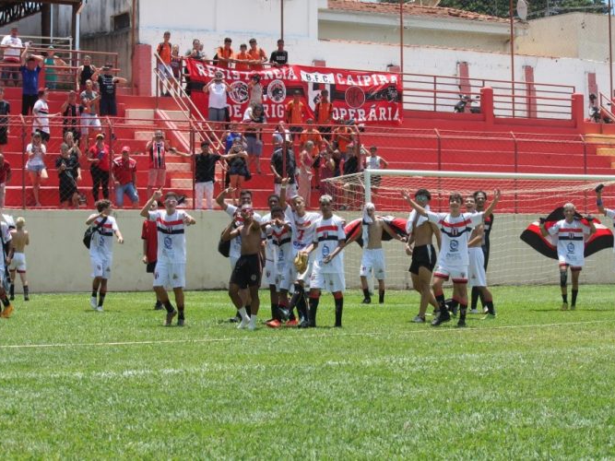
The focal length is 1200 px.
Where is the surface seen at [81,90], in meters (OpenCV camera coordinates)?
(-5.88, -3.63, 31.27)

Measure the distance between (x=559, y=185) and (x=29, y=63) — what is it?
14190 millimetres

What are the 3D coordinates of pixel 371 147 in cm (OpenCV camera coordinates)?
(167, -219, 3145)

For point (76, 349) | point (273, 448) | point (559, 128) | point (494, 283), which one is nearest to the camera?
point (273, 448)

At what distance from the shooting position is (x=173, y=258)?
17.1m

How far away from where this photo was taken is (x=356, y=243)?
2857 cm

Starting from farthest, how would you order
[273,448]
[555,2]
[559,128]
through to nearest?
[555,2] → [559,128] → [273,448]

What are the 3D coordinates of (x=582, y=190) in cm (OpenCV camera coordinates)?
(725, -106, 3154)

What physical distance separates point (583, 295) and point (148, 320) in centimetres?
1122

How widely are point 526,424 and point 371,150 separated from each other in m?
22.1

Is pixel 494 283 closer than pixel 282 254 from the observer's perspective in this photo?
No

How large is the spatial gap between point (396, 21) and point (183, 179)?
20.8 m

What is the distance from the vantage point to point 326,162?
29.9 metres

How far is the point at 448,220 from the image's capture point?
56.4 ft

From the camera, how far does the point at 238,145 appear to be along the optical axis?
2827cm

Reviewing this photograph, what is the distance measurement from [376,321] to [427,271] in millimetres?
1100

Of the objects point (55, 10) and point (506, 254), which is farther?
point (55, 10)

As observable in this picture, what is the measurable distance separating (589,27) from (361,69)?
13.9 meters

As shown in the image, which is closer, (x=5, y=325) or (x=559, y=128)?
(x=5, y=325)

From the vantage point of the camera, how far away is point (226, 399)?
31.2ft

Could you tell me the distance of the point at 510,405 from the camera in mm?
9233

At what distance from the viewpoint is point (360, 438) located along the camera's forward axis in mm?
8004

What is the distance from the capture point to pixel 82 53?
35423 millimetres
